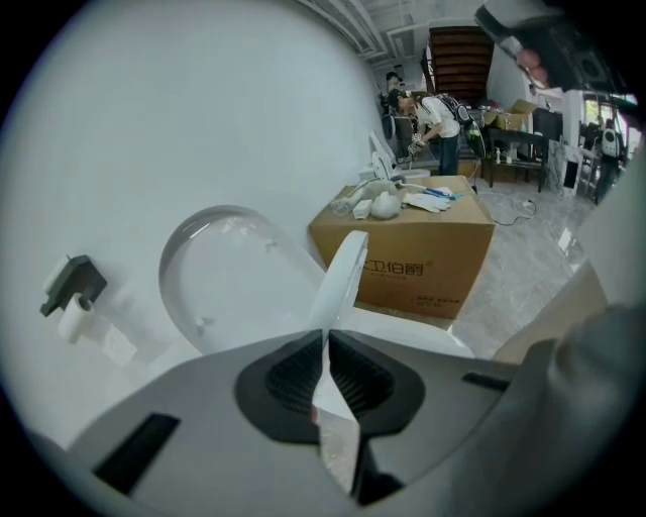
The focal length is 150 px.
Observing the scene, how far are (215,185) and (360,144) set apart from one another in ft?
4.848

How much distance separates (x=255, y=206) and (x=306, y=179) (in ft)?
1.135

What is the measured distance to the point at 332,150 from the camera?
0.925 m

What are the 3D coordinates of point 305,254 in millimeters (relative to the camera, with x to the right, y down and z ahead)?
(-57, -7, 457)

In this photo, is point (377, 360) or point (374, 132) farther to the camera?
point (374, 132)

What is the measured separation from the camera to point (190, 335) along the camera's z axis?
20.9 centimetres

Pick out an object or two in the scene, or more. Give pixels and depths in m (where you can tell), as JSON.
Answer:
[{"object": "lid", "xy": [227, 272], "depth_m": 0.310}, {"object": "thin white seat", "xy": [343, 272]}]

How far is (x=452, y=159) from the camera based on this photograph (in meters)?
1.204

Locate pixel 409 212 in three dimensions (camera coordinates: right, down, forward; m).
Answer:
(0.352, -0.185, 0.568)

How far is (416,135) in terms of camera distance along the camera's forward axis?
1.367 metres

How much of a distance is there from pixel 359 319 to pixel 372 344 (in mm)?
487

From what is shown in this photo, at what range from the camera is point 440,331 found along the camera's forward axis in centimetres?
38.6

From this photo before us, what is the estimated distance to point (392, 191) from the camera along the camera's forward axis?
0.665 m

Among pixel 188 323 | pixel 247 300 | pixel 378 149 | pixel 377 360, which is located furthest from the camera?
pixel 378 149

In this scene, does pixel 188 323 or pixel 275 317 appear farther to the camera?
pixel 275 317

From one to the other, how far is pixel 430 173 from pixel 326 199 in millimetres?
1624

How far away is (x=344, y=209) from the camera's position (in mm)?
737

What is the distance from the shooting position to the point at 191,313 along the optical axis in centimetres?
23.4
